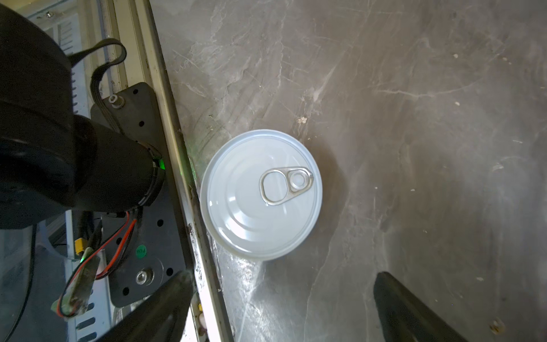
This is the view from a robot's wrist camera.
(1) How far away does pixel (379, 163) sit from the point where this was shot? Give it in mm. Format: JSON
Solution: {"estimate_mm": 171}
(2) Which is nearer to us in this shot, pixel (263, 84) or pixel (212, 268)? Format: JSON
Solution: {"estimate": "pixel (212, 268)"}
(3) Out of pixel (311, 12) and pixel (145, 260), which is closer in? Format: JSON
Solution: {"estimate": "pixel (145, 260)"}
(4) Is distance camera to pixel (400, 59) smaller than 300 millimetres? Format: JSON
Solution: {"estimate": true}
